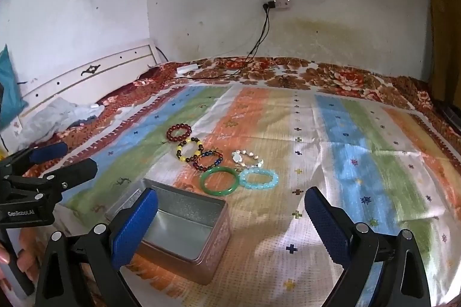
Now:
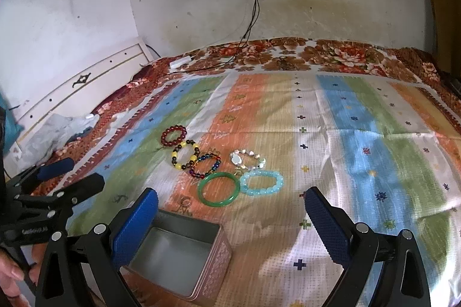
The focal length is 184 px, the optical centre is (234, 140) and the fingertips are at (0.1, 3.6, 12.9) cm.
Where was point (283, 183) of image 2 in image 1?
[278, 181]
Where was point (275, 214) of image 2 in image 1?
[270, 205]
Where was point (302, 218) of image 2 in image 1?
[295, 209]
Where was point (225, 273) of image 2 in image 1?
[223, 253]
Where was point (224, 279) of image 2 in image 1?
[222, 258]
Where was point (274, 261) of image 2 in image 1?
[269, 243]
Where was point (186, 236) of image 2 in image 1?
[188, 218]
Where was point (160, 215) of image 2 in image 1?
[166, 195]
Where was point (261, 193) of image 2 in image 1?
[258, 187]
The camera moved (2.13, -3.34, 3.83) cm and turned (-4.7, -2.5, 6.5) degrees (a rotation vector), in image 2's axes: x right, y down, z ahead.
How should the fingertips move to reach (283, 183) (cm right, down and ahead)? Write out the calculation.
In image 1: (278, 181)
Lens distortion: small
Corrected for the turn = (278, 181) rotated by (4.7, 2.5, -6.5) degrees = (289, 160)
Shift in y = 160 − 183 = -23 px
Pixels from centre = 160 − 140 = 20 px
Depth = (focal length × move down − pixels from centre × move ahead) ÷ shift = (184 × (-3.34) − 20 × 3.83) ÷ (-23) = (-614.56 − 76.6) ÷ (-23) = -691.16 ÷ (-23) = 30.1 cm
Right of the camera ≈ 8.5 cm
Down from the camera ≈ 7.4 cm
Offset = (right, down, depth) − fingertips = (8.5, 7.4, 30.1) − (0.1, 3.6, 12.9) = (8.4, 3.8, 17.2) cm
Would closing now pinch that exact spot? no
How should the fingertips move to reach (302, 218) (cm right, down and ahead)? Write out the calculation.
In image 1: (295, 209)
Lens distortion: too large to triangulate
Depth ≈ 22.7 cm
Right of the camera ≈ 9.5 cm
Down from the camera ≈ 10.8 cm
Offset = (right, down, depth) − fingertips = (9.5, 10.8, 22.7) − (0.1, 3.6, 12.9) = (9.4, 7.2, 9.8) cm
Would closing now pinch that exact spot? no
